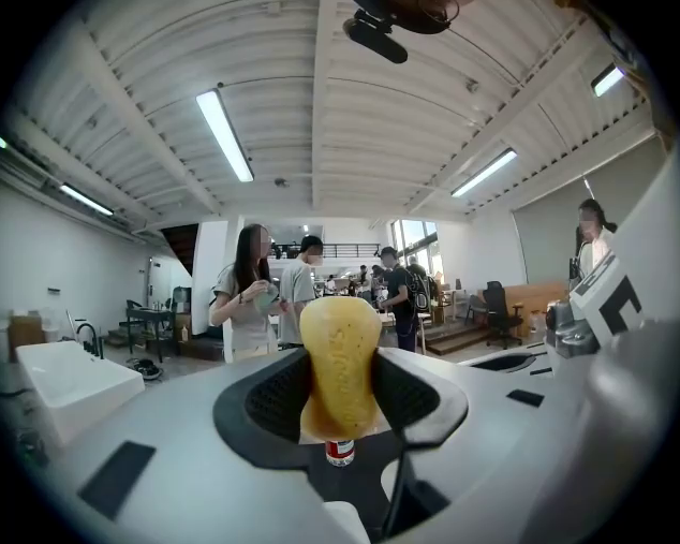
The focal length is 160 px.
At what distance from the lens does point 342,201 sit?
3145mm

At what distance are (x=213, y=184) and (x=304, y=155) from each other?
5.419 feet

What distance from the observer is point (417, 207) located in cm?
306.9

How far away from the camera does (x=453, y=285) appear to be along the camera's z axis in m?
4.327

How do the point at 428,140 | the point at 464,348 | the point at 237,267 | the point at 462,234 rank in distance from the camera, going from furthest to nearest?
the point at 462,234
the point at 464,348
the point at 428,140
the point at 237,267

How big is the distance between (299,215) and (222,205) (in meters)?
1.638

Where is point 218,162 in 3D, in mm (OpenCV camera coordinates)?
(-1740, -1564, 1718)

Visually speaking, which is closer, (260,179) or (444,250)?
(260,179)

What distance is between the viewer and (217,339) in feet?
9.036

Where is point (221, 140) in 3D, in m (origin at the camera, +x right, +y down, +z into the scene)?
(-1.185, -1.320, 1.122)

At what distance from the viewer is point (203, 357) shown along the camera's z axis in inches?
95.22

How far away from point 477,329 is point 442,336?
44.79 inches

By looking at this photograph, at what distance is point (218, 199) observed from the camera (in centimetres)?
253.5

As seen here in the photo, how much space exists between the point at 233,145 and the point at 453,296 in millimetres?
5388

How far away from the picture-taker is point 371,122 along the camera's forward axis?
4.763 feet

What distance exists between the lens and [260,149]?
169.2 cm

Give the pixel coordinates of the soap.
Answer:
[341,364]

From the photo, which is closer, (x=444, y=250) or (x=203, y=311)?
(x=203, y=311)
